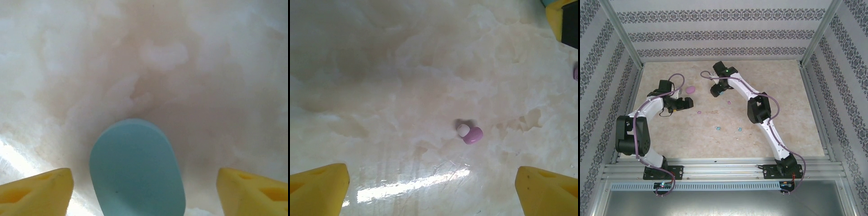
The move that takes the tool tip to the blue charging case at <137, 171>, in its own frame, is 4 millimetres to the left, 12 millimetres up and 8 millimetres back.
